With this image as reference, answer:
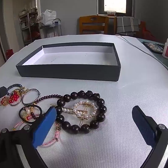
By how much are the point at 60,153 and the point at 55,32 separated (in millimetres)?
1407

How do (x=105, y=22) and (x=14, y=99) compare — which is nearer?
(x=14, y=99)

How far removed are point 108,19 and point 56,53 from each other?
1.01m

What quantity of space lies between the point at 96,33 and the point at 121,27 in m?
0.36

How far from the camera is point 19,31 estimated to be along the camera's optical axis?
180.4cm

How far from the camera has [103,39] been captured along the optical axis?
49.6cm

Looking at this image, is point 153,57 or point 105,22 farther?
point 105,22

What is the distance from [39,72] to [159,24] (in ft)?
4.43

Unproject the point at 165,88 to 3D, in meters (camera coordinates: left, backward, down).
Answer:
(-0.203, -0.172, 0.014)

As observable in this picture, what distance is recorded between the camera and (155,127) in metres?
0.06

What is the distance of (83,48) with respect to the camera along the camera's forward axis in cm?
33.8

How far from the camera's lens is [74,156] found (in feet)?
0.33

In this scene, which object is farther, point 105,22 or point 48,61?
point 105,22

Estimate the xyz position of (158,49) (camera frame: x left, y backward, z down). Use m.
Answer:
(-0.384, -0.354, -0.179)

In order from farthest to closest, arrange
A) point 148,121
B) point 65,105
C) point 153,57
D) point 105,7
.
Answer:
1. point 105,7
2. point 153,57
3. point 65,105
4. point 148,121

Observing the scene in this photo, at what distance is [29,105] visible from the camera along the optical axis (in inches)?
6.43

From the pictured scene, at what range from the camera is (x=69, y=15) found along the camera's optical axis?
1.09 m

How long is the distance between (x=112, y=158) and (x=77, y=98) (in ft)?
0.41

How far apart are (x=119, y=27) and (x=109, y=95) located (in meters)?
1.14

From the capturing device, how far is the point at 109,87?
0.20 m

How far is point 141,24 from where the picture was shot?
2.768ft

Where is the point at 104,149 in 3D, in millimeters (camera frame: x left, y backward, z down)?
(-26, -105, 90)

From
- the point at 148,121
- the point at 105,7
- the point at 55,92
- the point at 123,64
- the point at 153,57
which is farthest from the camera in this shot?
the point at 105,7
